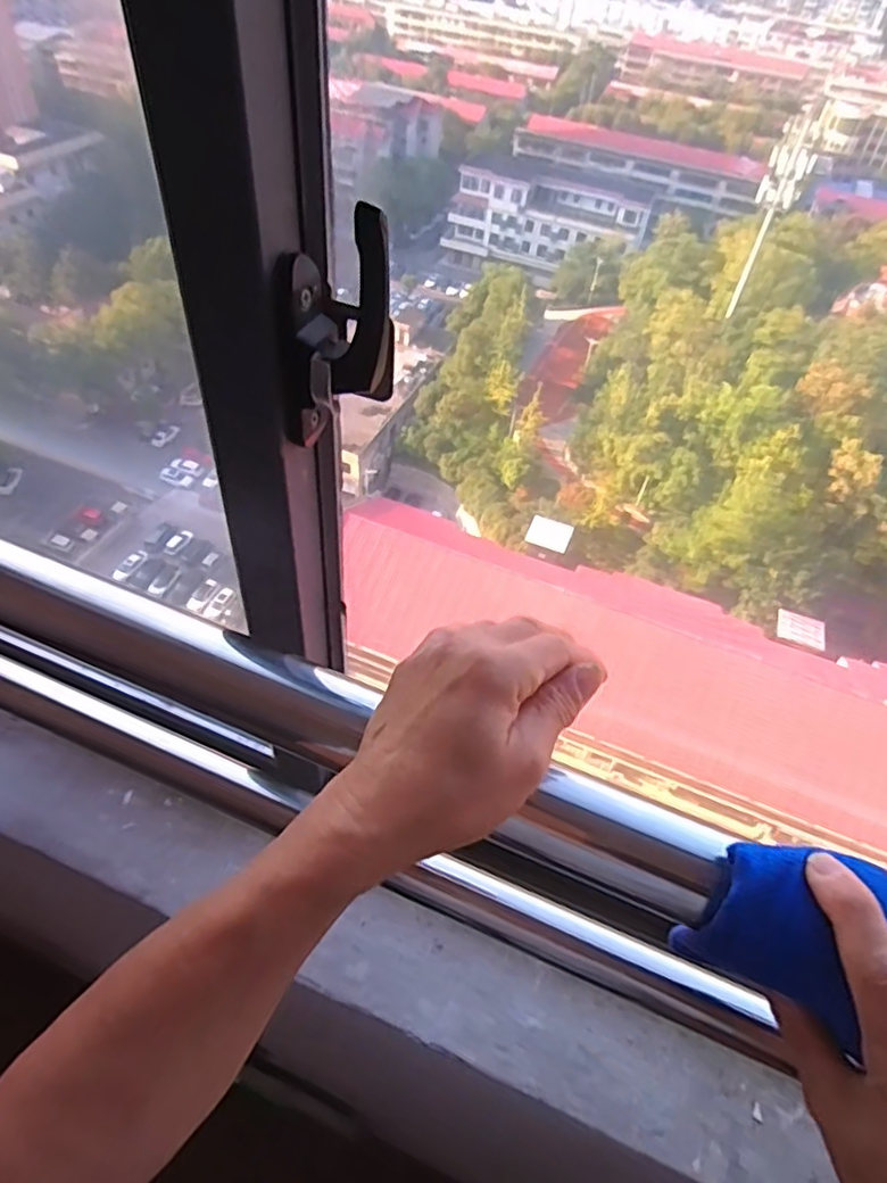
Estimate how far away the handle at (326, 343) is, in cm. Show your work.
Endpoints: (363, 201), (302, 447)
Real size ≈ 10.9 cm
Size in pixels = sqrt((363 - 302)^2 + (447 - 201)^2) = 253 px
Focal length ≈ 680 px
Depth = focal length * real size / size in pixels = 680 * 10.9 / 253 = 29.3 cm
